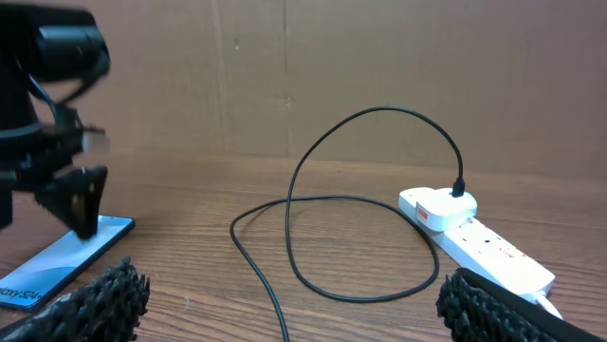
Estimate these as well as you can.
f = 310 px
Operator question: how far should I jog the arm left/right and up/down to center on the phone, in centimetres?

left 29.6; down 18.3

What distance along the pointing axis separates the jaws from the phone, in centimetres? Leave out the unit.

17.9

